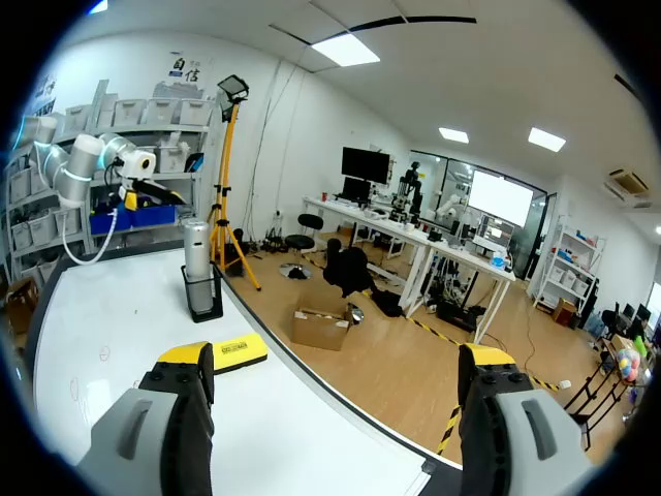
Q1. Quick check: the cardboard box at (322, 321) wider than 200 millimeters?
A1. yes

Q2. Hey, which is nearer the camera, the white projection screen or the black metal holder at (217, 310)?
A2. black metal holder

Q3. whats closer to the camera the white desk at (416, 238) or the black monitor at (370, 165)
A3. white desk

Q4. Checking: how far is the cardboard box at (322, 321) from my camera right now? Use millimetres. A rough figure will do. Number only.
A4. 1292

